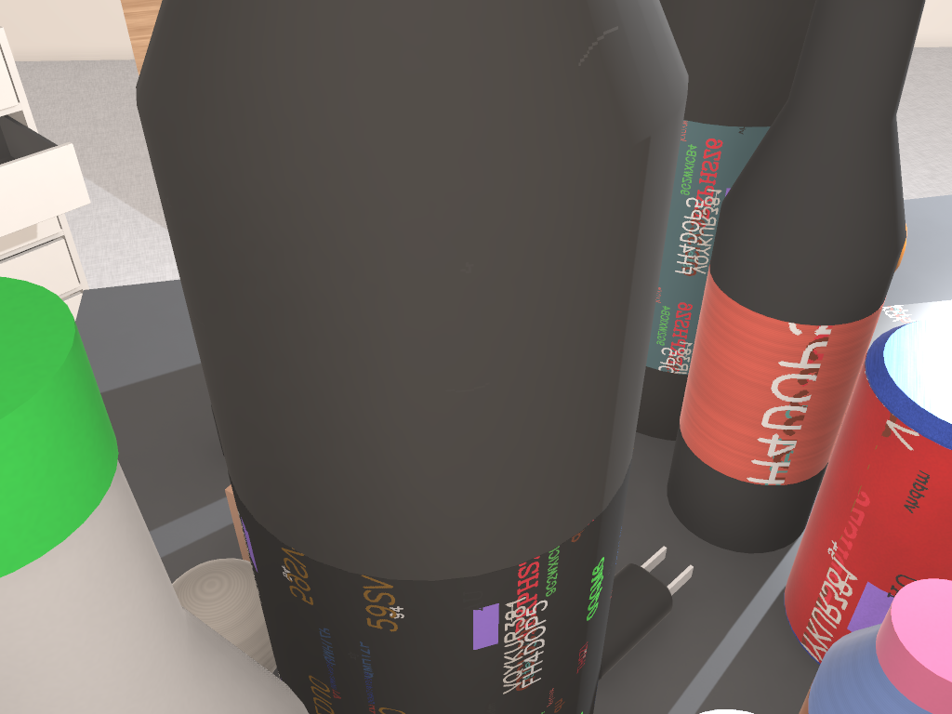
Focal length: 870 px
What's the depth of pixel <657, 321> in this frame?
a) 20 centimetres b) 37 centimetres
b
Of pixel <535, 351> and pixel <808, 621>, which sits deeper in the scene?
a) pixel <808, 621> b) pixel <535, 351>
a
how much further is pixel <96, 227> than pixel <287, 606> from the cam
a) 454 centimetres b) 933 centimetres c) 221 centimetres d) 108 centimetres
c
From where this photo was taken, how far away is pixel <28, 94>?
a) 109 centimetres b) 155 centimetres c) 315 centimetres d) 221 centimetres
c
